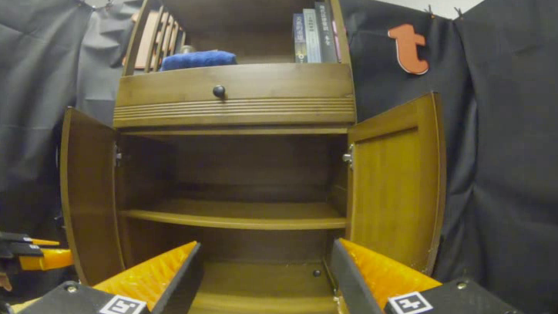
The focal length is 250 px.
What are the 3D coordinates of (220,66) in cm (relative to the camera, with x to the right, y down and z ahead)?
(-12.5, -22.1, 49.0)

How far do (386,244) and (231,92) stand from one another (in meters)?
0.428

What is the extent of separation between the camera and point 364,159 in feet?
1.416

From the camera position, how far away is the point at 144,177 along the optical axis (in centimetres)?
62.4

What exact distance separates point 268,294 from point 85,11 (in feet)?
4.907

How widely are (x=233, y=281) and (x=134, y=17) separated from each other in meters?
1.302

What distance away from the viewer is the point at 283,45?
0.903m

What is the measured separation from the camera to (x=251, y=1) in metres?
0.703

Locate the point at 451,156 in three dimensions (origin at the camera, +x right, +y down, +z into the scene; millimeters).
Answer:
(764, 9, 903)

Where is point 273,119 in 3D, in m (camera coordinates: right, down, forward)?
(-0.010, -0.085, 0.483)

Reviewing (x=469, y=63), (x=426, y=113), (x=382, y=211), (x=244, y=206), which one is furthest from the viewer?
(x=469, y=63)

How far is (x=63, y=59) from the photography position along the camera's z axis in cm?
63.1

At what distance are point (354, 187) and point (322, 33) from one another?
1.605 feet

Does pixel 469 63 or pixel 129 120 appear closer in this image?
pixel 129 120

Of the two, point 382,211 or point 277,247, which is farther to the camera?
point 277,247

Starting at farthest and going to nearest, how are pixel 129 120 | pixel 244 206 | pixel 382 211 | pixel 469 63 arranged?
1. pixel 469 63
2. pixel 244 206
3. pixel 129 120
4. pixel 382 211

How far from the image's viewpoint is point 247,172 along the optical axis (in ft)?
2.897

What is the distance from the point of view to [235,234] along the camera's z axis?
88.5 centimetres

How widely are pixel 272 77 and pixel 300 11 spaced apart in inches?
20.01

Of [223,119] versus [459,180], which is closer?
[223,119]

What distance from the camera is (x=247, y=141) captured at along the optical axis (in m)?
0.887

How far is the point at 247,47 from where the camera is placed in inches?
35.77

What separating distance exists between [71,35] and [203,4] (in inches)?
24.45
